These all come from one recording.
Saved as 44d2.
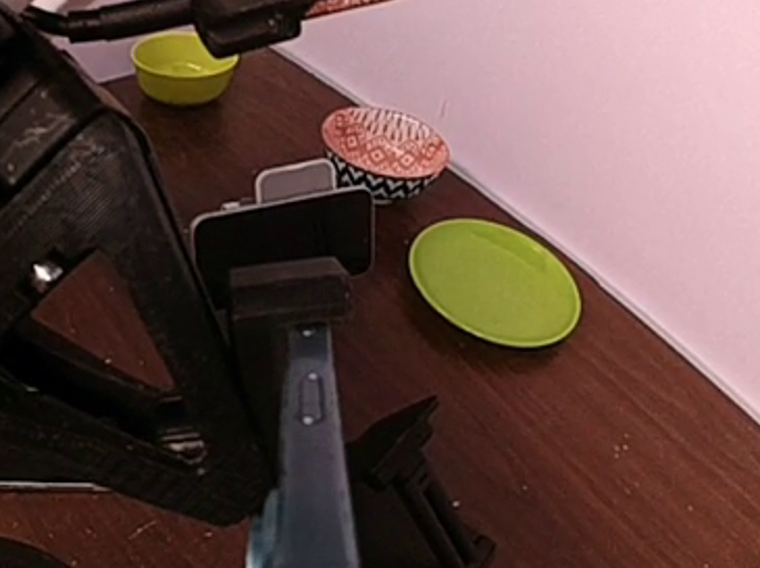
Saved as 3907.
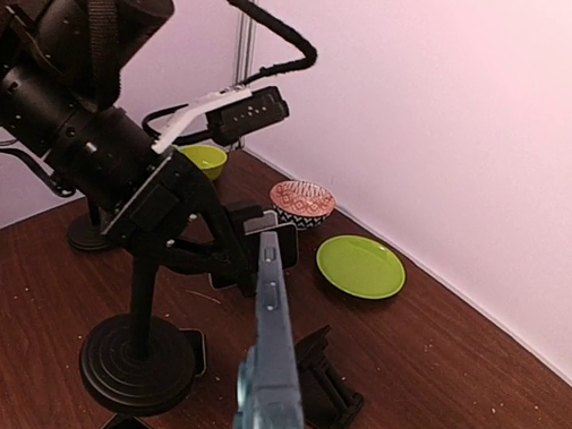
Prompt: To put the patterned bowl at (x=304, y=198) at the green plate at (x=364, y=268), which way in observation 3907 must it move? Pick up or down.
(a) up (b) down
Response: b

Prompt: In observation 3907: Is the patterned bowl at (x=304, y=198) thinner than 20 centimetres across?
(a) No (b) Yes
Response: b

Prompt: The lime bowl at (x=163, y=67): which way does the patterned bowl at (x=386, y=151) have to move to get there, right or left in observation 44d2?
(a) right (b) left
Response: b

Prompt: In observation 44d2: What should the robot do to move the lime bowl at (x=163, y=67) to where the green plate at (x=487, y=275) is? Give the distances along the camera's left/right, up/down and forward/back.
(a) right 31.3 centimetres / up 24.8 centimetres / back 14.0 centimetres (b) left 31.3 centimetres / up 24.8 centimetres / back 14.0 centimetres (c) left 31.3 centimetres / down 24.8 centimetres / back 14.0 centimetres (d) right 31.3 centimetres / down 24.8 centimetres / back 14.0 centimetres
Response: d

